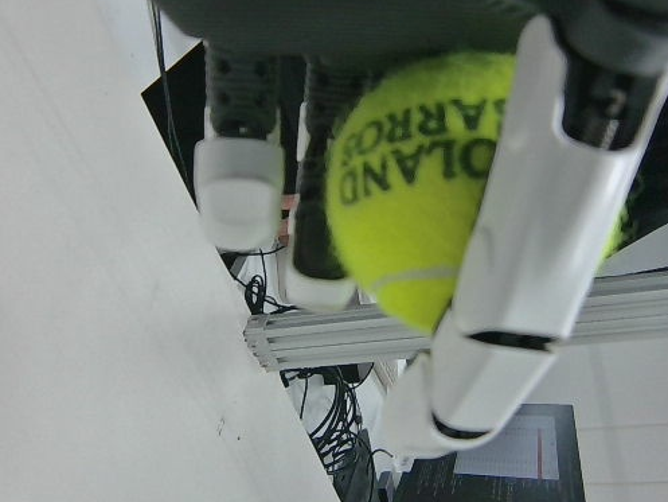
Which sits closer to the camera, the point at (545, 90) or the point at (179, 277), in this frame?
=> The point at (545, 90).
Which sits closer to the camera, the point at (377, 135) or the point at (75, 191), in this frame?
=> The point at (377, 135).
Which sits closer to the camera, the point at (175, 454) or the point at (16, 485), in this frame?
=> The point at (16, 485).
